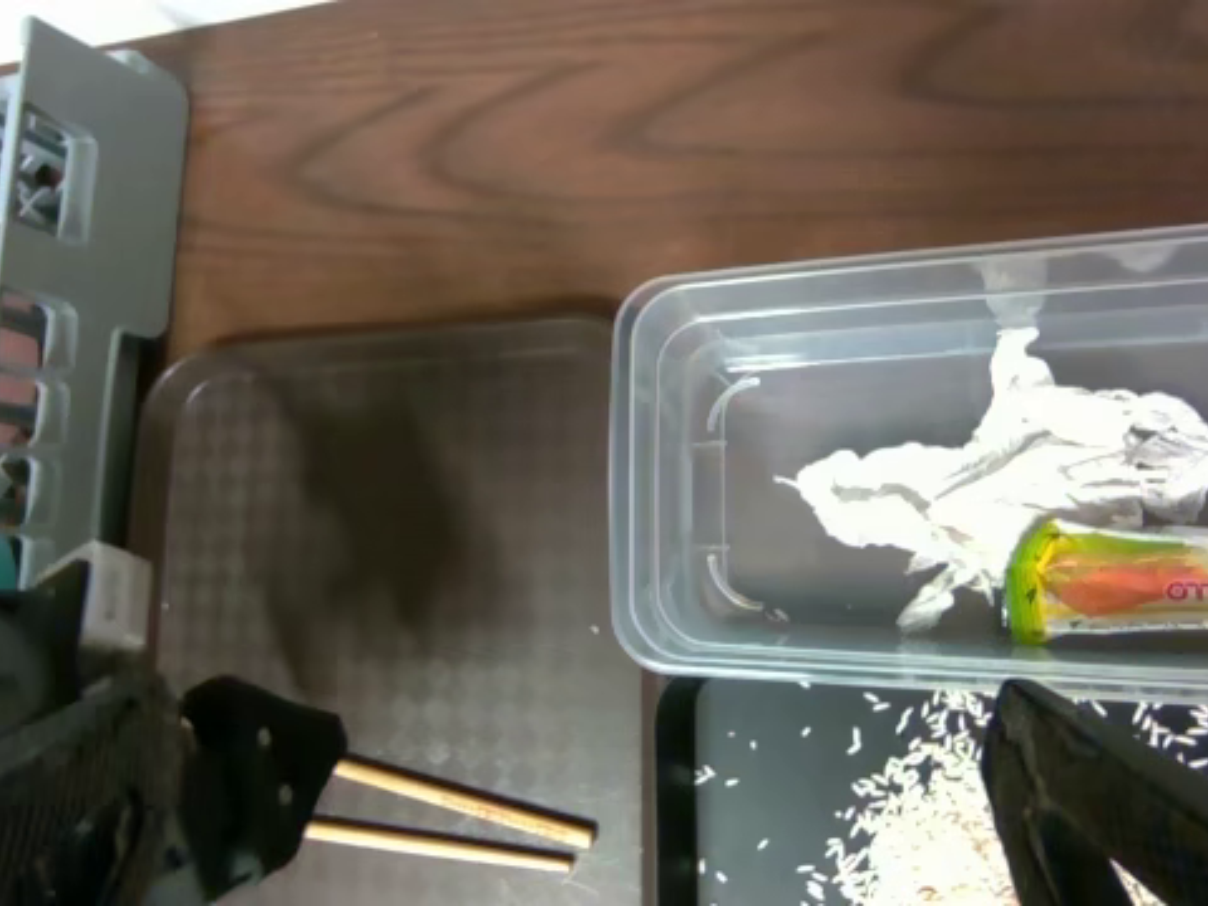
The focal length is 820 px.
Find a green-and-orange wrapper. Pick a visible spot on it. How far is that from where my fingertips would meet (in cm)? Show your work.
Where the fingertips would meet: pixel (569, 749), depth ~ 9.5 cm
Green-and-orange wrapper: pixel (1101, 580), depth ~ 28.6 cm
Forward = object depth - fingertip depth = 28.6 - 9.5 = 19.1 cm
Right of the fingertips ~ 18.7 cm
Down from the fingertips ~ 1.1 cm
Straight-line distance = sqrt(forward**2 + right**2 + down**2) = sqrt(19.1**2 + 18.7**2 + 1.1**2) = 26.8 cm
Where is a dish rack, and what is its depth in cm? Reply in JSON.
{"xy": [28, 159], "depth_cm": 41.1}
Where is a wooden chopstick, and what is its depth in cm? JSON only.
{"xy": [519, 819], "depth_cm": 36.7}
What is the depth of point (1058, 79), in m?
0.35
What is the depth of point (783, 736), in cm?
34.1
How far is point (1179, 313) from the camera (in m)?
0.31
